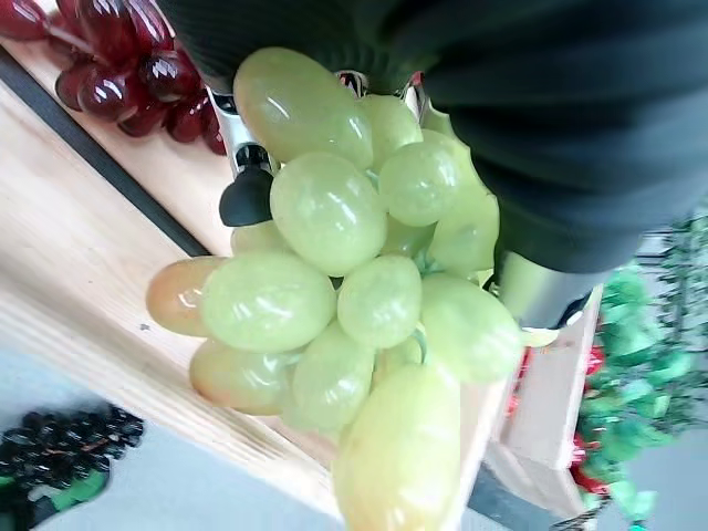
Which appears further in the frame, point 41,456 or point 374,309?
point 41,456

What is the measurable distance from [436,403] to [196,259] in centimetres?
7.9

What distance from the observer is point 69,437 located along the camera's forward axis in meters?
0.525

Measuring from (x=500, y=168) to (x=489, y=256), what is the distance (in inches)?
1.08

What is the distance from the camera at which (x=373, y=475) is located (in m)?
0.076

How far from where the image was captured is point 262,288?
7.9 centimetres

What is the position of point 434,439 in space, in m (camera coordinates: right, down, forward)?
(0.016, 0.033, 0.075)

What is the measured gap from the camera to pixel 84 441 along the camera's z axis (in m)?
0.537

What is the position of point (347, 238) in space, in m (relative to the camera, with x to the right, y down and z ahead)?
(-0.003, -0.010, 0.072)

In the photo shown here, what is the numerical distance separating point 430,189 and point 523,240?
0.077 feet

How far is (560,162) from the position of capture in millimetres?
52

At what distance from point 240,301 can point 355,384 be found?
0.109 feet

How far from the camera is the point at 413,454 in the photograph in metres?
0.073

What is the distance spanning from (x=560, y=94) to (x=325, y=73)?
4.8 cm

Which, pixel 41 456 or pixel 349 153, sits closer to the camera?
pixel 349 153

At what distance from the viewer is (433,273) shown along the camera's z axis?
0.089 m

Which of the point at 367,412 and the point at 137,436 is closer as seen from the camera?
the point at 367,412

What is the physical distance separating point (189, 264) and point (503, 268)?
0.086m

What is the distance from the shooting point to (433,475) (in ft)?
0.240

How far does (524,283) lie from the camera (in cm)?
7.7

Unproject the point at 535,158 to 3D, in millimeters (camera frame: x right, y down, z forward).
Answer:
(27, -20, 54)
